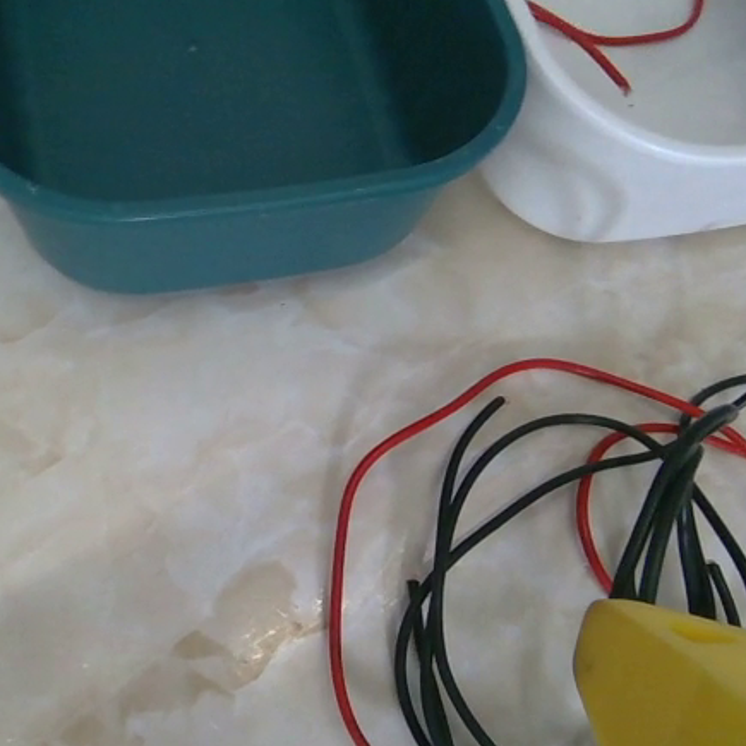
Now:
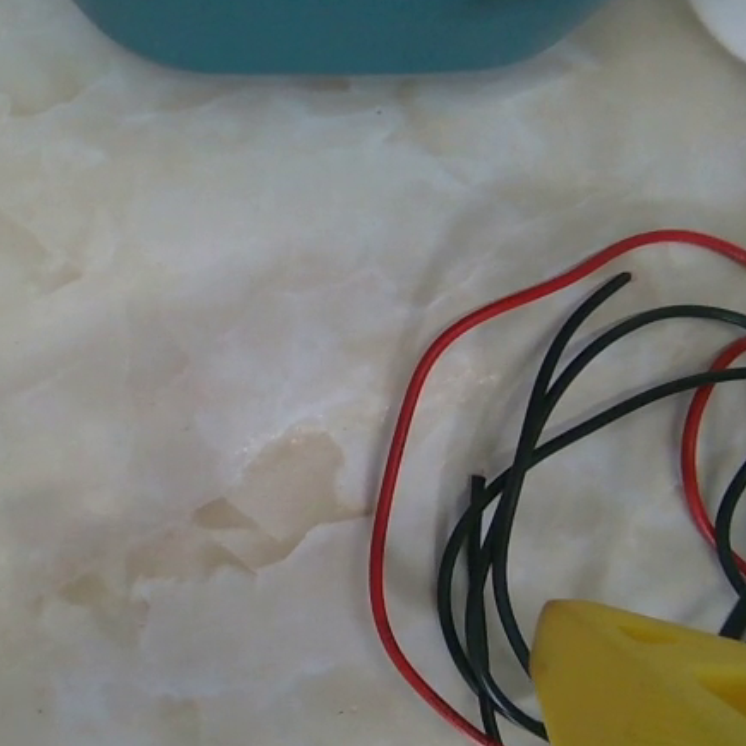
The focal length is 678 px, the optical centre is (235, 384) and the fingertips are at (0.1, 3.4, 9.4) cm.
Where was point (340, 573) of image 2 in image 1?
[308, 685]
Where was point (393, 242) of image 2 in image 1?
[309, 399]
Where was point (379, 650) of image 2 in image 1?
out of view
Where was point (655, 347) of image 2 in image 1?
[540, 452]
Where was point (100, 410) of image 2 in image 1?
[85, 567]
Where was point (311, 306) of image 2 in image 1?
[251, 458]
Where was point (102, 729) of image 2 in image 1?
out of view
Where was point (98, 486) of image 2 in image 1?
[88, 633]
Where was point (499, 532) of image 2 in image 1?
[434, 624]
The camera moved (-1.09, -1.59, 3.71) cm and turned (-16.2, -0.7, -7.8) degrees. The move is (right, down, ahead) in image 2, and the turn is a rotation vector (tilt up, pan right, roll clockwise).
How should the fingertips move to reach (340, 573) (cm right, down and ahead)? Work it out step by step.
Match in image 1: (308, 685)
Lens distortion: small
With the camera's turn undone = (308, 685) rotated by (16.2, 0.7, 7.8) degrees = (284, 484)
Shift in y = 484 - 573 = -89 px
Pixels from centre = 484 - 384 = 100 px
Depth = (focal length · move down - pixels from centre · move ahead) / shift = (678 · (-1.59) - 100 · 3.71) / (-89) = (-1078.02 - 371) / (-89) = -1449.02 / (-89) = 16.3 cm
Right of the camera = (x - centre x) · depth / focal length = (340 - 235) · 16.3 / 678 = 2.5 cm
Down from the camera = (y - centre y) · depth / focal length = (573 - 384) · 16.3 / 678 = 4.5 cm
From the fingertips = (right, down, depth) - fingertips = (2.5, 4.5, 16.3) - (0.1, 3.4, 9.4) = (2.4, 1.1, 6.9) cm
Would closing now pinch that exact spot? no
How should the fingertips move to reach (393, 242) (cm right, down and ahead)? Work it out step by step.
Match in image 1: (309, 399)
Lens distortion: small
With the camera's turn undone = (309, 399) rotated by (16.2, 0.7, 7.8) degrees = (331, 215)
Shift in x = 331 - 393 = -62 px
Pixels from centre = 331 - 235 = 96 px
Depth = (focal length · move right - pixels from centre · move ahead) / shift = (678 · (-1.09) - 96 · 3.71) / (-62) = (-739.02 - 356.16) / (-62) = -1095.18 / (-62) = 17.7 cm
Right of the camera = (x - centre x) · depth / focal length = (393 - 235) · 17.7 / 678 = 4.1 cm
Down from the camera = (y - centre y) · depth / focal length = (242 - 384) · 17.7 / 678 = -3.7 cm
From the fingertips = (right, down, depth) - fingertips = (4.1, -3.7, 17.7) - (0.1, 3.4, 9.4) = (4.0, -7.1, 8.3) cm
Would closing now pinch that exact spot? no
